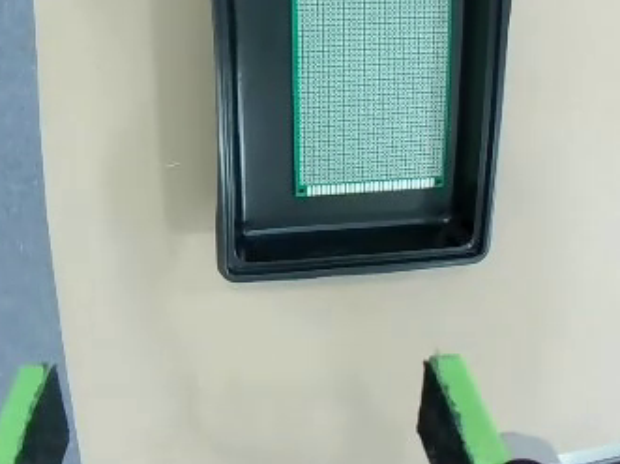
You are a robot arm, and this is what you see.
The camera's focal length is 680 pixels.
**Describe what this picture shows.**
A green perforated circuit board lies in a black tray on a beige surface, with two green-and-black gripper fingertips at the bottom of the view.

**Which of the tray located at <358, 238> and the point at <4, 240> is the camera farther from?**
the point at <4, 240>

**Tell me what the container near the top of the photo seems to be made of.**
It seems to be made of black plastic.

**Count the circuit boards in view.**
One circuit board.

